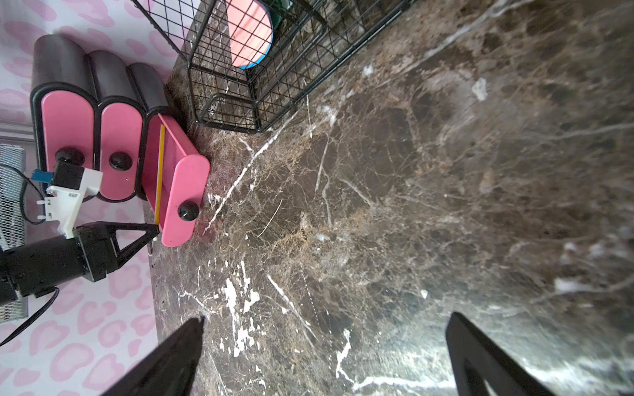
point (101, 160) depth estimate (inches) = 14.5
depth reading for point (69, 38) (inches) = 16.1
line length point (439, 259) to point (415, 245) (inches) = 0.6
